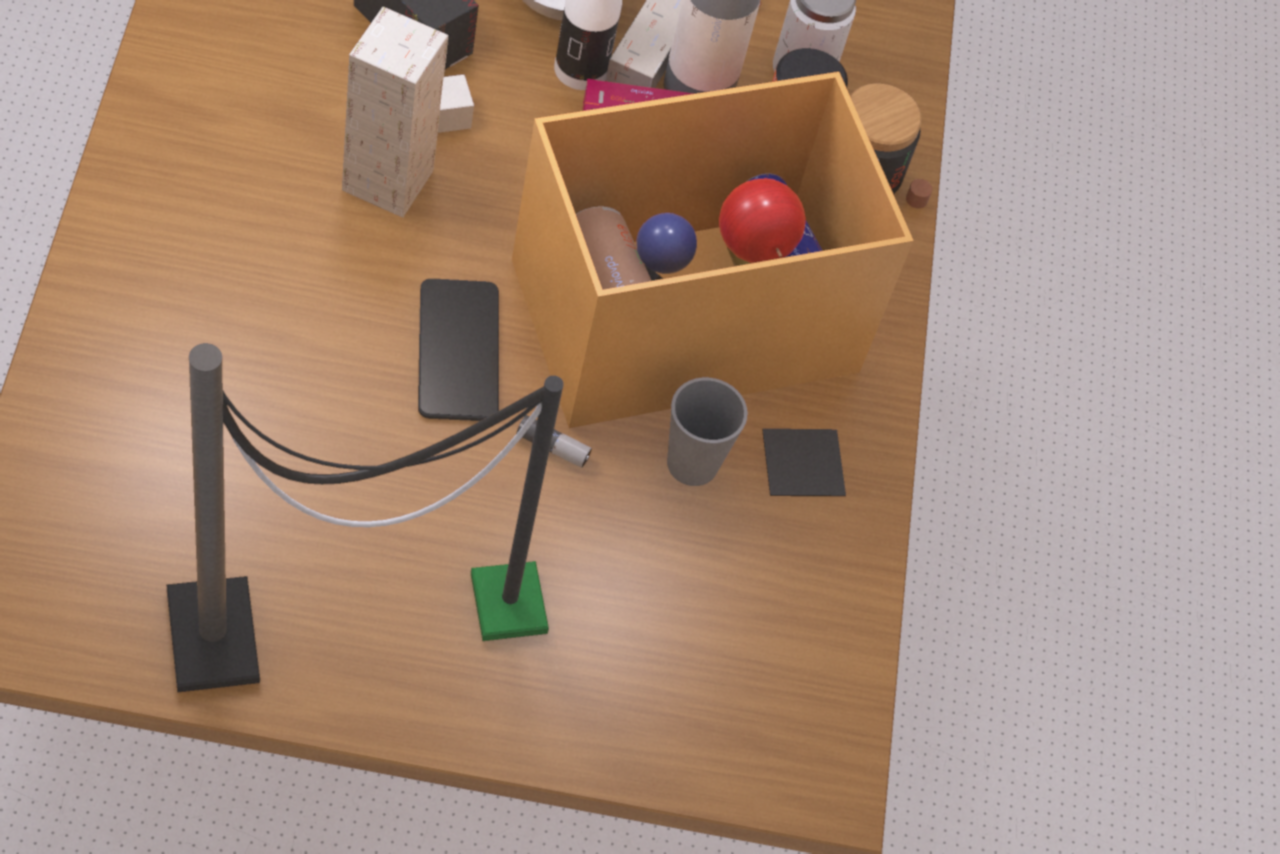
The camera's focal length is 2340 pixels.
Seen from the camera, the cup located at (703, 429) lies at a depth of two hundred twenty-one centimetres.
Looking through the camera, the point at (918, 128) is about two hundred thirty-five centimetres away.
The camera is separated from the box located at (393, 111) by two hundred nineteen centimetres.
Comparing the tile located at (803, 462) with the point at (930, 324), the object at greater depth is the point at (930, 324).
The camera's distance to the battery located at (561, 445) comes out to two hundred nineteen centimetres.
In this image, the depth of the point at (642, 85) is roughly two hundred forty-three centimetres.
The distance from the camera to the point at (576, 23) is two hundred thirty-six centimetres.
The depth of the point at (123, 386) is two hundred eighteen centimetres.
